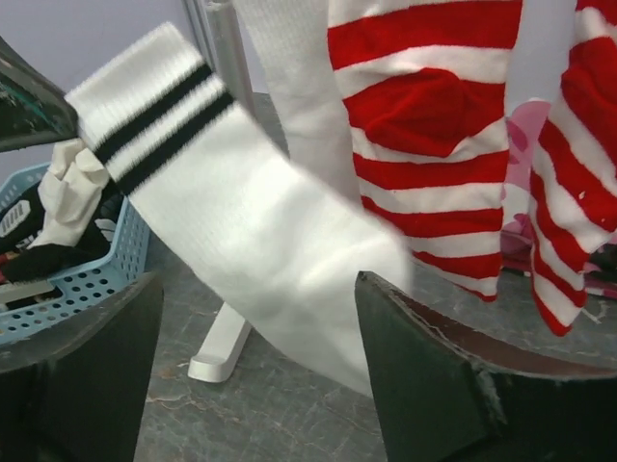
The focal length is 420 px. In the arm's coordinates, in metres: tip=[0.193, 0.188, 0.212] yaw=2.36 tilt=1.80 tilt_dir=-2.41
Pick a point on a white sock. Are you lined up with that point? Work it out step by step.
White sock: at (275, 241)
Where the gripper would land if it went straight down: below the image
Offset right in the image: about 0.005 m
Offset up in the image: about 0.033 m
Image right, in the arm's axes = (cos(yaw), sin(yaw)) = (cos(2.36), sin(2.36)) = (-0.710, 0.704)
Image up, in the arm's axes = (-sin(yaw), cos(yaw)) = (-0.704, -0.710)
Move = offset right * image right + offset up * image up = 0.005 * (-0.710, 0.704) + 0.033 * (-0.704, -0.710) = (-0.027, -0.020) m
Goal = tip + move = (0.193, 0.188) + (-0.027, -0.020) = (0.166, 0.168) m
Length of the move = sqrt((-0.027)^2 + (-0.020)^2) = 0.034 m
Lined up (within 0.02 m)? 0.034 >= 0.02, so no
